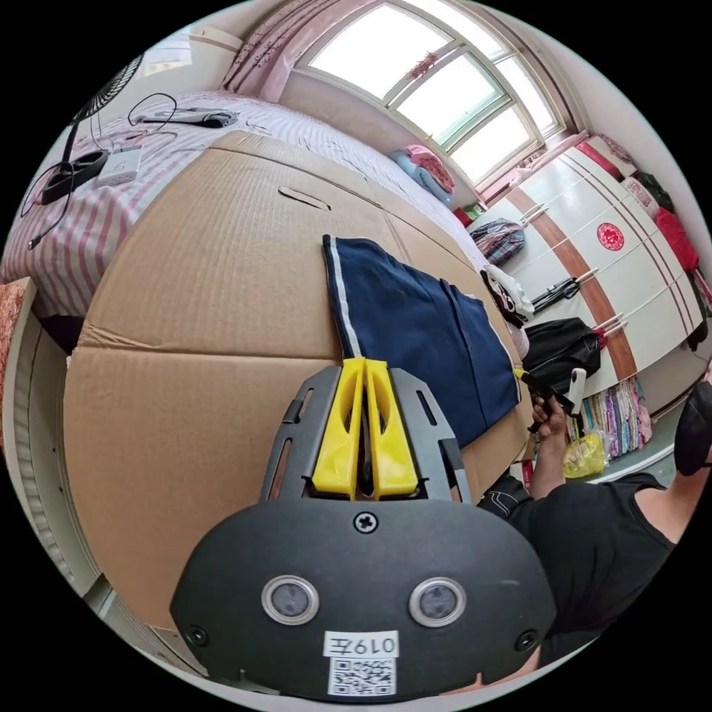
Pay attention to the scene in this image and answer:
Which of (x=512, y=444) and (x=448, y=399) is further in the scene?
(x=512, y=444)

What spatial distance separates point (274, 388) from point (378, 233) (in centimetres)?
70.8

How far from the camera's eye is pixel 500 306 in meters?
1.569

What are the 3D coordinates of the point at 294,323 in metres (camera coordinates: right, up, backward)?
(-0.122, 0.067, -0.362)

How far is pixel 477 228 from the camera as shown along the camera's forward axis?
132.39 inches

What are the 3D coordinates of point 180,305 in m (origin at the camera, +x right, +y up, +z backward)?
(-0.287, 0.089, -0.250)

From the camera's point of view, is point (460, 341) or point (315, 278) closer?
point (315, 278)

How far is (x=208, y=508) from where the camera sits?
0.590 ft

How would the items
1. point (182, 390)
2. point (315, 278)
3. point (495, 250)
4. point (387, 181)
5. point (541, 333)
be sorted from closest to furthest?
1. point (182, 390)
2. point (315, 278)
3. point (387, 181)
4. point (541, 333)
5. point (495, 250)

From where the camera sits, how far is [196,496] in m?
0.178

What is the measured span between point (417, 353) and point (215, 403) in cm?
42.8

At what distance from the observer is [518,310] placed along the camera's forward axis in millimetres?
1524

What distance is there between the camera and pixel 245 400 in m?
0.267

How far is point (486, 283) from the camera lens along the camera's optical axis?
5.467ft

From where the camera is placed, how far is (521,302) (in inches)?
59.36

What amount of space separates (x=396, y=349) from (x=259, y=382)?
11.21 inches

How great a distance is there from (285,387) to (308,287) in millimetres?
223

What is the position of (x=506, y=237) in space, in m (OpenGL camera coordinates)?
(2.676, 2.277, -2.892)

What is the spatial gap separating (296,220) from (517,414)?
1219 mm

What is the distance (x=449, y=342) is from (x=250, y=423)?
0.571m

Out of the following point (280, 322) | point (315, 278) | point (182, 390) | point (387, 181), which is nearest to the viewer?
point (182, 390)

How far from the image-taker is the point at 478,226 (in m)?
3.528

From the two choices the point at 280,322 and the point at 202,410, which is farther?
the point at 280,322
